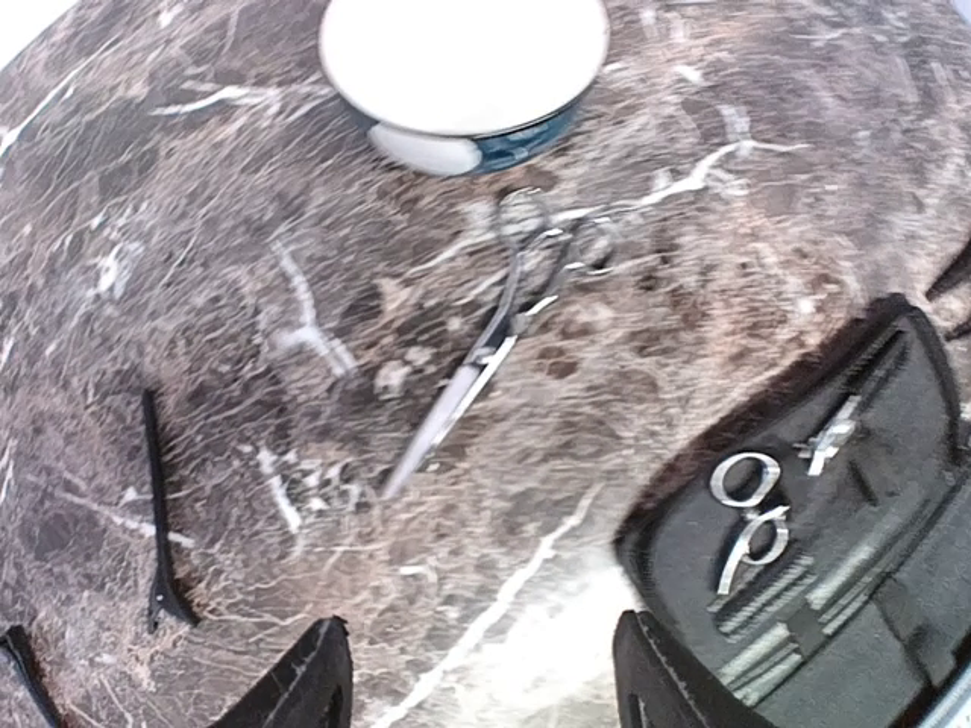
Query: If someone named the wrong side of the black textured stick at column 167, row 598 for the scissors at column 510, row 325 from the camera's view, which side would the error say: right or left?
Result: left
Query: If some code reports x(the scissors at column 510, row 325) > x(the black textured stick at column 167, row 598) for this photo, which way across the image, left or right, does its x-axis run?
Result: right
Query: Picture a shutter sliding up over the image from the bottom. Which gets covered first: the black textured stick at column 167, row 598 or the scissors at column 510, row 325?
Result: the black textured stick
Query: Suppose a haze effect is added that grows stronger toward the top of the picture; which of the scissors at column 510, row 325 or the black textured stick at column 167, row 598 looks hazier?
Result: the scissors
